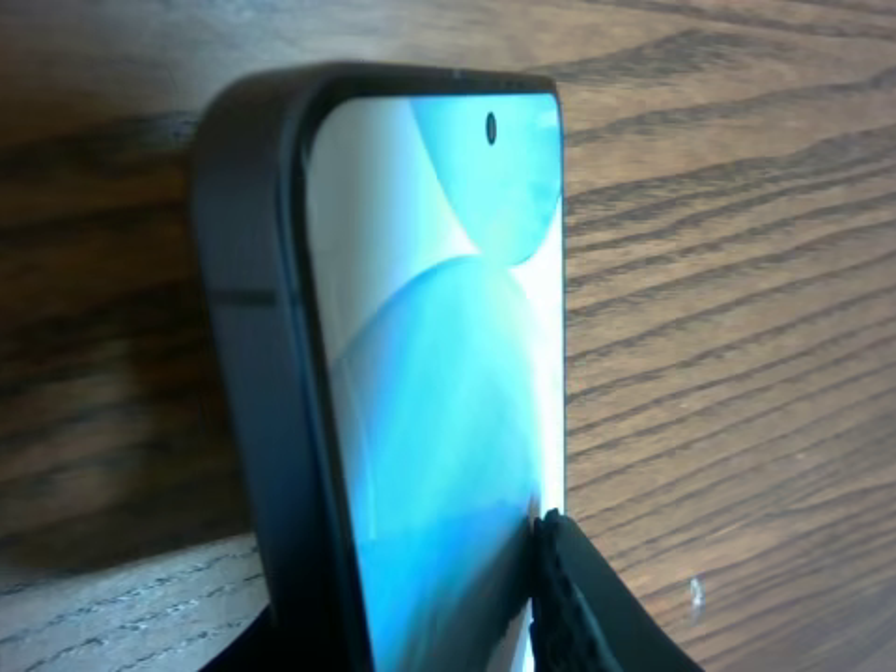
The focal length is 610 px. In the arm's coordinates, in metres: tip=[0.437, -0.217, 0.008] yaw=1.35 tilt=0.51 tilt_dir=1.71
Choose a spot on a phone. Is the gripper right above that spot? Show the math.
Phone: pixel (376, 168)
Going straight down, the gripper lands at: (392, 503)
Error right in the image ≈ -0.016 m
Error up in the image ≈ 0.058 m
Image right, in the arm's axes = (cos(yaw), sin(yaw)) = (cos(1.35), sin(1.35)) = (0.219, 0.976)
Image up, in the arm's axes = (-sin(yaw), cos(yaw)) = (-0.976, 0.219)
Move = error right * image right + error up * image up = -0.016 * (0.219, 0.976) + 0.058 * (-0.976, 0.219) = (-0.060, -0.003) m
New position = tip + move = (0.437, -0.217) + (-0.060, -0.003) = (0.377, -0.220) m
Length of the move = sqrt((-0.060)^2 + (-0.003)^2) = 0.060 m
Lined up (within 0.02 m)? 0.060 >= 0.02, so no
